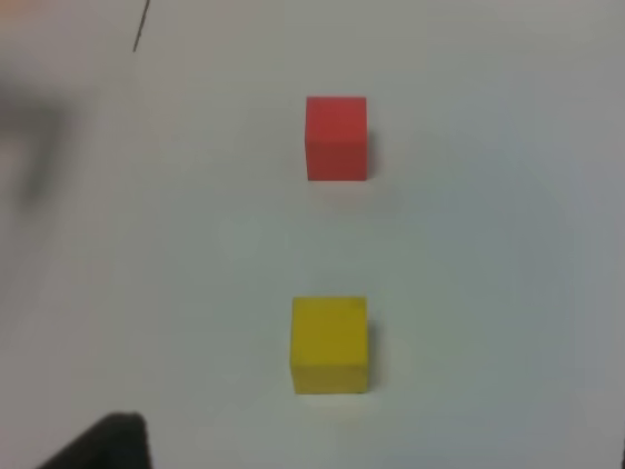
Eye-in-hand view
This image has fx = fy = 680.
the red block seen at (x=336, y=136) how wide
4.0 centimeters.

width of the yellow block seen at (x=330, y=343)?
4.0 centimeters.

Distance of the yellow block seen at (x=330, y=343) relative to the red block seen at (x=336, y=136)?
14.7 centimeters.

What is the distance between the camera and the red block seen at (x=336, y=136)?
43.1 centimeters.

